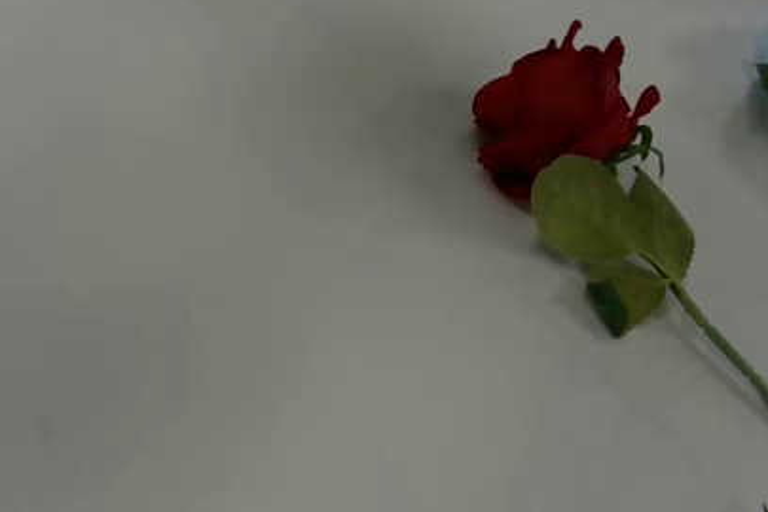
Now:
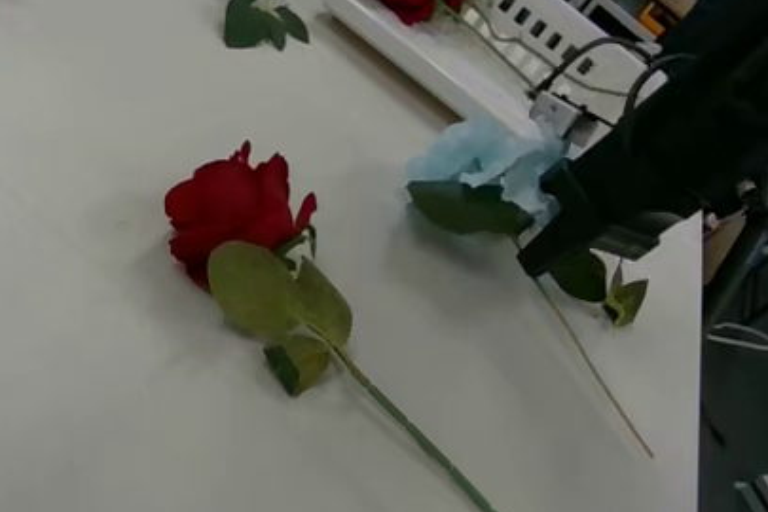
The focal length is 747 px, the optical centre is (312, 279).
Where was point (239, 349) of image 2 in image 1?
[556, 278]
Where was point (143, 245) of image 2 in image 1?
[443, 149]
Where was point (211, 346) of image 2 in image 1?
[523, 274]
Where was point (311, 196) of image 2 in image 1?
[652, 89]
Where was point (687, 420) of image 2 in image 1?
out of view
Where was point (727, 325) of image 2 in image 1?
out of view
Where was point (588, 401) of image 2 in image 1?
out of view
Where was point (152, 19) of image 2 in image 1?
out of view
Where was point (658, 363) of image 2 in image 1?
out of view
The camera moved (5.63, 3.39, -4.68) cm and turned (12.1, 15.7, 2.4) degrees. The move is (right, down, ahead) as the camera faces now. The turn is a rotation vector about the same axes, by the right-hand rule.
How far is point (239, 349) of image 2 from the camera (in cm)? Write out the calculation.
In image 1: (556, 278)
Lens distortion: small
With the camera's turn undone = (556, 278) rotated by (-12.1, -15.7, -2.4) degrees = (348, 429)
Shift in x = 348 - 239 = 109 px
Pixels from centre = 348 - 312 = 36 px
Depth = (focal length · move right - pixels from centre · move ahead) / shift = (747 · 5.63 - 36 · (-4.68)) / 109 = (4205.61 - (-168.48)) / 109 = 4374.09 / 109 = 40.1 cm
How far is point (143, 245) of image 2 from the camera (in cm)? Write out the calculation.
In image 1: (443, 149)
Lens distortion: small
With the camera's turn undone = (443, 149) rotated by (-12.1, -15.7, -2.4) degrees = (234, 308)
Shift in x = 234 - 143 = 91 px
Pixels from centre = 234 - 312 = -78 px
Depth = (focal length · move right - pixels from centre · move ahead) / shift = (747 · 5.63 - (-78) · (-4.68)) / 91 = (4205.61 - 365.04) / 91 = 3840.57 / 91 = 42.2 cm
